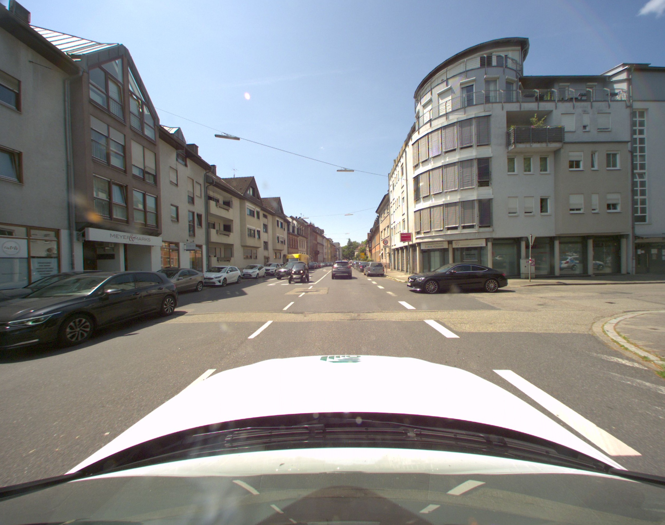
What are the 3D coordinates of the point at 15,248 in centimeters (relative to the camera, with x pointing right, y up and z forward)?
(-1237, 46, 956)

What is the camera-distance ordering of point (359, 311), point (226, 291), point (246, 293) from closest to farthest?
point (359, 311)
point (246, 293)
point (226, 291)

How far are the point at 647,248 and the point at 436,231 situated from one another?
14.1 m

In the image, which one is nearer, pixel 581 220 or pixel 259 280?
pixel 581 220

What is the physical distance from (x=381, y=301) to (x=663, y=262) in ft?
73.9

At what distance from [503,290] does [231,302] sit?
41.8 feet

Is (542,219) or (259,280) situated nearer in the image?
(542,219)

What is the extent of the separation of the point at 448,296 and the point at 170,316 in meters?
10.1

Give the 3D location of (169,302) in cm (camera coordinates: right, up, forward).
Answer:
(-524, -129, 779)

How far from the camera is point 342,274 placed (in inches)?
810

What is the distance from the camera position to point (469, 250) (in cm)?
2142

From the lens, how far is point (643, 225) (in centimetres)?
1702

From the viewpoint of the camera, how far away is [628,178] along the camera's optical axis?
653 inches

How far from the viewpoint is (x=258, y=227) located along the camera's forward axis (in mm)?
35266

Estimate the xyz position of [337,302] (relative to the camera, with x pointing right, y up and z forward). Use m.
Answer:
(0.01, -1.54, 9.24)

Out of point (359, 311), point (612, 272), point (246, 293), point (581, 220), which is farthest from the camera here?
point (612, 272)

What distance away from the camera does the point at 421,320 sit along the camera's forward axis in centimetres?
641

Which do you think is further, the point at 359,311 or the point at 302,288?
the point at 302,288

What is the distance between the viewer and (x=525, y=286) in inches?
555

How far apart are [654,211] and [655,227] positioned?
112 cm

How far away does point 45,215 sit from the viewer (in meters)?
10.5

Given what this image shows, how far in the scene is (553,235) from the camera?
1712 centimetres

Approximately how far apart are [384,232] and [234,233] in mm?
22287
